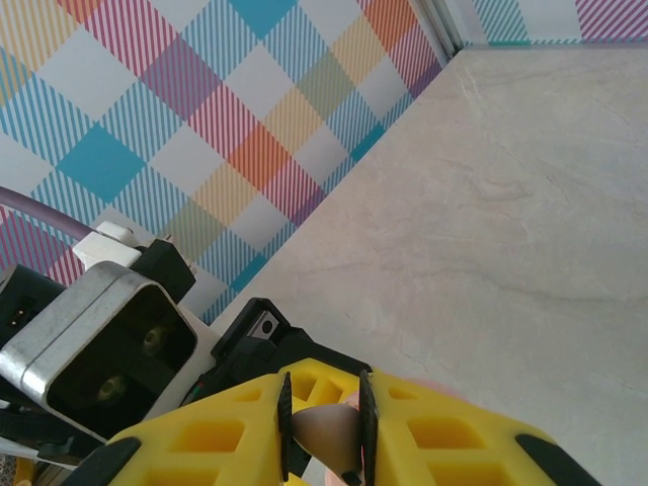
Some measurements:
Operator: Assess if the spot at pixel <58, 37> is at a larger distance from the camera than the spot at pixel <225, 76>. Write 1 for yes and 0 for no.
Robot: 0
Operator: Assess if the spot at pixel <562, 97> is at a larger distance from the camera than the spot at pixel <146, 344>. Write 1 for yes and 0 for no.
Robot: 1
Operator: What's the camera's distance to the spot at pixel <225, 172> in cm?
Robot: Along the camera's viewing axis, the spot at pixel <225, 172> is 67.7 centimetres out.
Operator: What's the length of the vector from the spot at pixel <225, 76> to the spot at pixel <58, 37> in cm?
Robot: The distance from the spot at pixel <225, 76> to the spot at pixel <58, 37> is 22.0 centimetres.
Operator: How much distance lies between the spot at pixel <150, 128> and the spot at pixel <146, 344>, point to point in cm?
Robot: The distance from the spot at pixel <150, 128> to the spot at pixel <146, 344> is 55.7 centimetres.
Operator: Estimate the camera's range to the spot at pixel <150, 128>. Give it in cm.
Robot: Measured from the camera, the spot at pixel <150, 128> is 59.7 centimetres away.
